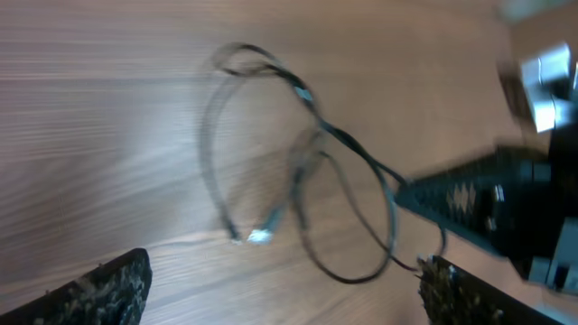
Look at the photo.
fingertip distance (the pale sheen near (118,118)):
0.350 metres.
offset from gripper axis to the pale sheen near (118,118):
Left 0.212 metres; down 0.037 metres.
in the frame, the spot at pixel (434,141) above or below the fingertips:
Above.
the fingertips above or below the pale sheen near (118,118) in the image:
Below.
